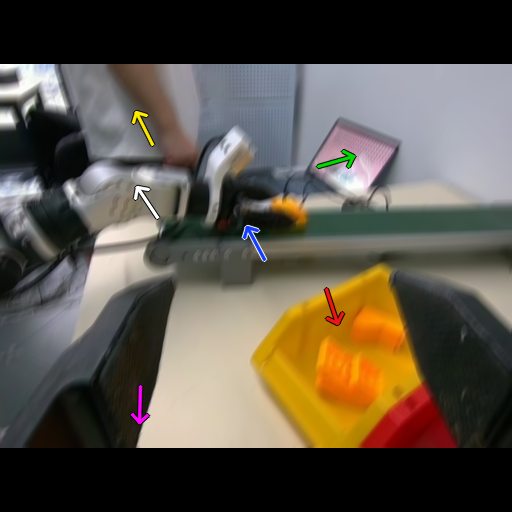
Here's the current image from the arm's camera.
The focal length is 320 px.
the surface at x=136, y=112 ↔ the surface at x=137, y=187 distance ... 0.554 metres.
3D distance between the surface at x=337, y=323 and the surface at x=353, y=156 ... 0.852 metres.
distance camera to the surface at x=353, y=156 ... 1.055 metres.
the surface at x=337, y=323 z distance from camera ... 0.350 metres.
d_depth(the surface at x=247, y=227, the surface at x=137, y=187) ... 0.064 metres.
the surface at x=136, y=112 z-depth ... 0.798 metres.
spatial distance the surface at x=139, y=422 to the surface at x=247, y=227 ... 0.355 metres.
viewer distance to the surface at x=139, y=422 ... 0.072 metres.
